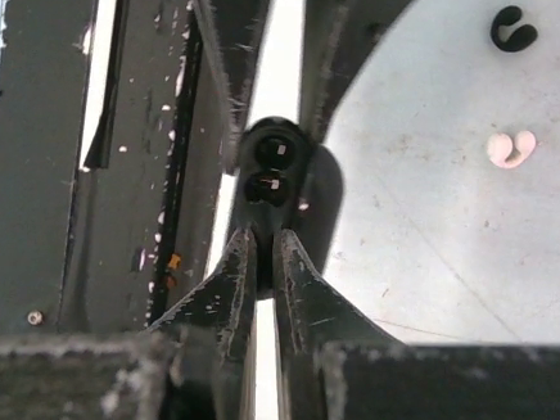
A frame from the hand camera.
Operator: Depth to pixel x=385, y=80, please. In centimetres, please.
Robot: 33.3 centimetres
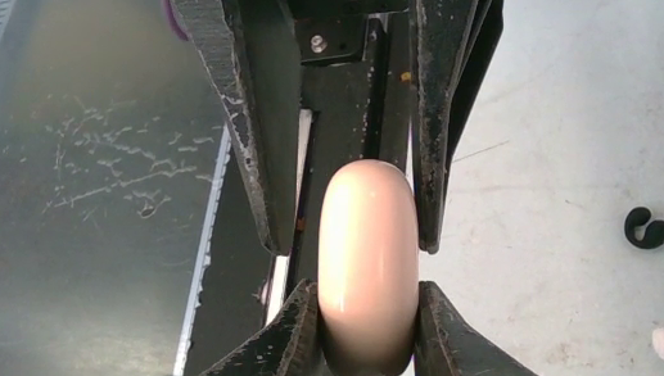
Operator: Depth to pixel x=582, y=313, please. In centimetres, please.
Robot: 31.7 centimetres
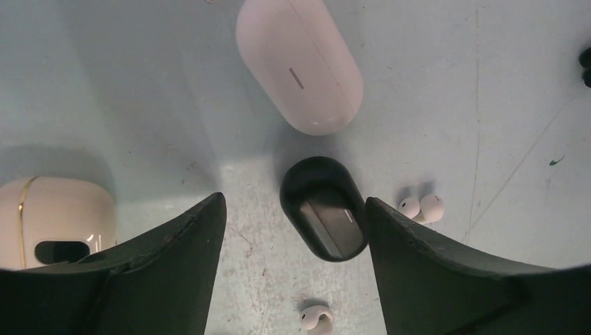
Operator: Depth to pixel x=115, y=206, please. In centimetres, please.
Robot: 14.5 centimetres
